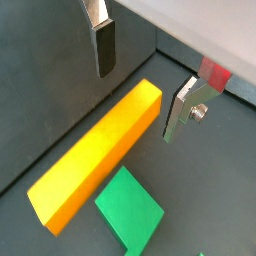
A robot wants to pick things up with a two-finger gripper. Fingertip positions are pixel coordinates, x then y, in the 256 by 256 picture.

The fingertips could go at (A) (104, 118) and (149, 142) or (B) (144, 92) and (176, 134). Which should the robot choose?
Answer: A

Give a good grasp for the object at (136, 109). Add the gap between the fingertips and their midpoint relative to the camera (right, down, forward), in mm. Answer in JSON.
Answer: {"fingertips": [[69, 146], [116, 193]], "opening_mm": 87, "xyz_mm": [-45, 40, 210]}

